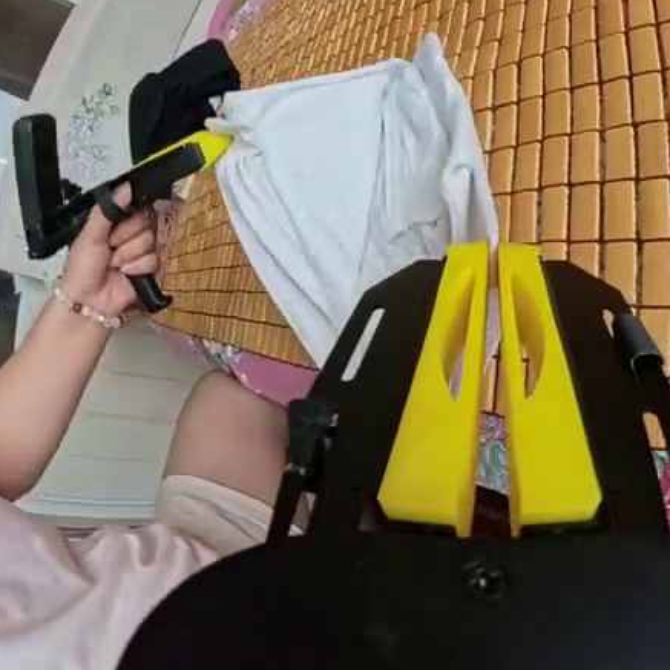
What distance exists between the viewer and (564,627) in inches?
1.62

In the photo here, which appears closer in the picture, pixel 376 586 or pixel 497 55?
pixel 376 586

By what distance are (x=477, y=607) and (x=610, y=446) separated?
34 mm

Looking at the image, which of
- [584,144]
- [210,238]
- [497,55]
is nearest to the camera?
[584,144]

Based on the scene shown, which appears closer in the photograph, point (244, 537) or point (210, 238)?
point (244, 537)

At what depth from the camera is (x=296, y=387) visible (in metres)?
0.507

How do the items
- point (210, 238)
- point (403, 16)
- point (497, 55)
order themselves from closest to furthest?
point (497, 55), point (403, 16), point (210, 238)

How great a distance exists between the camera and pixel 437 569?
0.170ft

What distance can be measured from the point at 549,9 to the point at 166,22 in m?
1.501

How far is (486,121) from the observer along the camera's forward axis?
29.5cm

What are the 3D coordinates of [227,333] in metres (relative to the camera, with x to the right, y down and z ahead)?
(-0.160, 0.001, 0.655)

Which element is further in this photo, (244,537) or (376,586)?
(244,537)

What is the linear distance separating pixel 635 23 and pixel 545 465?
31.0cm

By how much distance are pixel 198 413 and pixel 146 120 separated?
64.6 centimetres

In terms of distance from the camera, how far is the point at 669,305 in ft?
0.600

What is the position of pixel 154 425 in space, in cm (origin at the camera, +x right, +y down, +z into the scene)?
(-69.9, 35.4, 164.3)

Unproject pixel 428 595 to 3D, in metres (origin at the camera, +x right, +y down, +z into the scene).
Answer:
(0.009, 0.033, 0.050)

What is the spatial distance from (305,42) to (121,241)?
0.501 meters

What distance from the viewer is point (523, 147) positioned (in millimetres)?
266

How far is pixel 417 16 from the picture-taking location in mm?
399

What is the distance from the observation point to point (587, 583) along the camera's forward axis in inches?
1.73

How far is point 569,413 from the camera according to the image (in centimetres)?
6.7

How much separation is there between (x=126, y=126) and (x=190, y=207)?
626 millimetres
